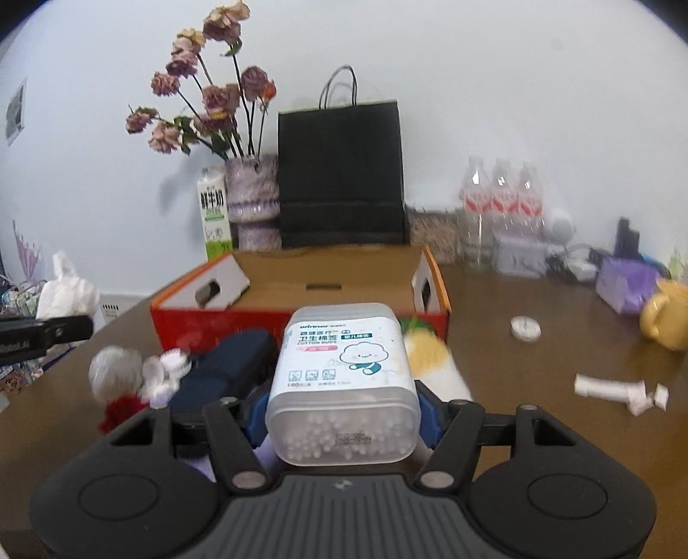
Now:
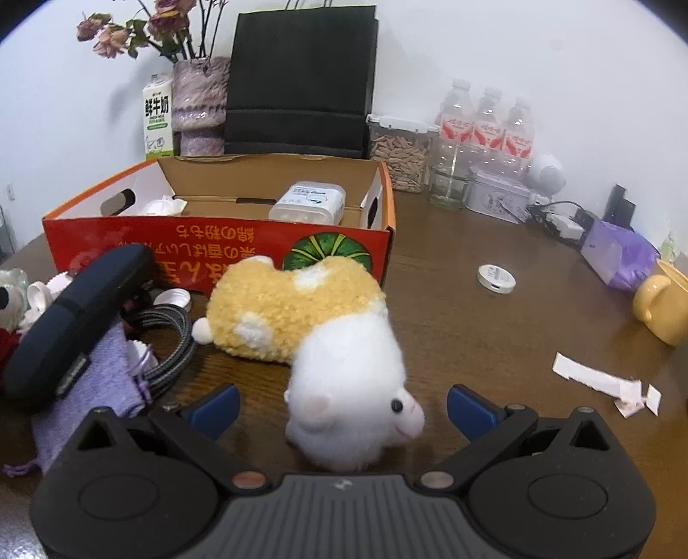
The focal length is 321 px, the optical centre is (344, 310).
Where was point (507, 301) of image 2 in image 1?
[537, 346]
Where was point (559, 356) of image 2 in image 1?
[578, 376]
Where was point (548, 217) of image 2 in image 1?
[565, 264]
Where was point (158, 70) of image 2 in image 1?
[206, 163]
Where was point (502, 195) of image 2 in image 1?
[523, 253]
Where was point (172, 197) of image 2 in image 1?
[248, 285]
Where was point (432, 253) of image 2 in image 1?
[473, 317]
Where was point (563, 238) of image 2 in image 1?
[579, 281]
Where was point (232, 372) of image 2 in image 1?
hidden
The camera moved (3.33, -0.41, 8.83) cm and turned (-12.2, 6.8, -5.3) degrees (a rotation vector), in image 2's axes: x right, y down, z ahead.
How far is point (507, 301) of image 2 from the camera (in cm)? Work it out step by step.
Match in image 1: (537, 346)
Lens distortion: too large to triangulate
Depth ~ 27.3 cm
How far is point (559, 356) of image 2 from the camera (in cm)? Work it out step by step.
Match in image 1: (578, 376)
Lens distortion: too large to triangulate
Depth ~ 21.7 cm
